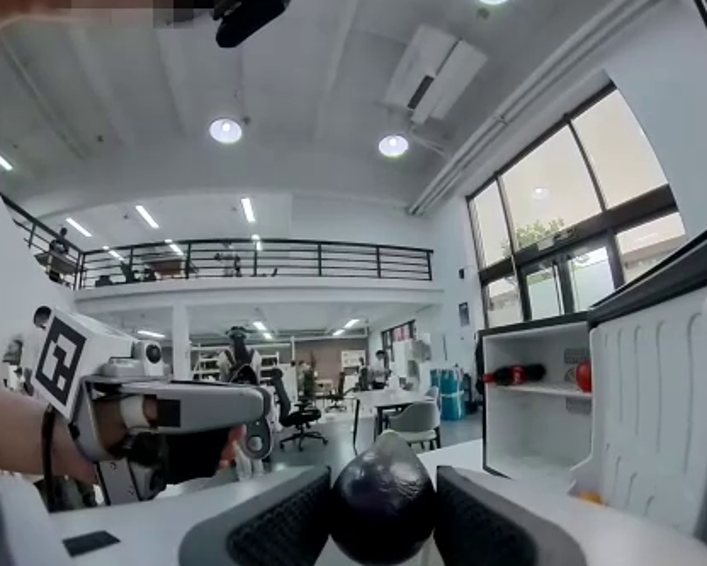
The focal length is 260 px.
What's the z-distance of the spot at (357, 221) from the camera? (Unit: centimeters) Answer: That's 555.8 cm.
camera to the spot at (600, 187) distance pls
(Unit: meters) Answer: About 2.448 m from the camera.
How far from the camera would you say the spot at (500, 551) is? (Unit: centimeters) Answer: Its depth is about 4.0 cm.
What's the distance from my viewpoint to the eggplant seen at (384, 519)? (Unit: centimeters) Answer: Roughly 7.1 cm from the viewpoint.
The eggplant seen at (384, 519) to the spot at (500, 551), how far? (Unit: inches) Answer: Around 1.8 in, point to point.
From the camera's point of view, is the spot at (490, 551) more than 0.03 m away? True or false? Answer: True
